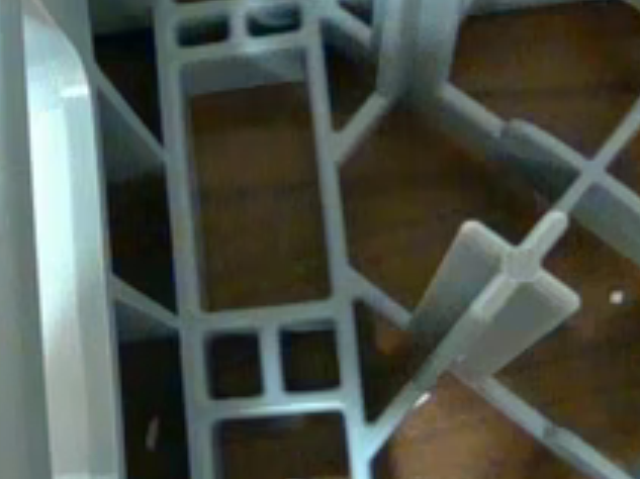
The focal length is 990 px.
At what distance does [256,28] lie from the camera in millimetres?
194

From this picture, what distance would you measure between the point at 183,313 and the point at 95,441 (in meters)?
0.062

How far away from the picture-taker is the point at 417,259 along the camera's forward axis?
195 millimetres

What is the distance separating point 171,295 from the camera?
18.7cm

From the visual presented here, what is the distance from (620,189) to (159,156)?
79 mm

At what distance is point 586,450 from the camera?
0.535 ft

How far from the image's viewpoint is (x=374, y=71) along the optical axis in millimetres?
193

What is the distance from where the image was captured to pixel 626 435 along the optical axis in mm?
187

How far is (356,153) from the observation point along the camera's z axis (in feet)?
0.651

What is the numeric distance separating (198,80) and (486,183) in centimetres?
5.9

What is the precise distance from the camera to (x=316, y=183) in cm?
19.8

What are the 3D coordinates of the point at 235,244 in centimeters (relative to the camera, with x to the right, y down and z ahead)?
(-1.7, 0.1, 19.6)

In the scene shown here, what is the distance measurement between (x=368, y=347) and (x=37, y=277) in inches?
3.44

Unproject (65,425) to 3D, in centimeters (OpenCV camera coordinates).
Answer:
(-2.8, 2.1, 10.5)

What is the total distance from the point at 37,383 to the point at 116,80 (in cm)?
10.8

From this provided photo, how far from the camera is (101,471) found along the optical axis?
117mm

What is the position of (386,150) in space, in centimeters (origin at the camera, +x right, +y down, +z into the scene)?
(1.2, -1.7, 19.9)
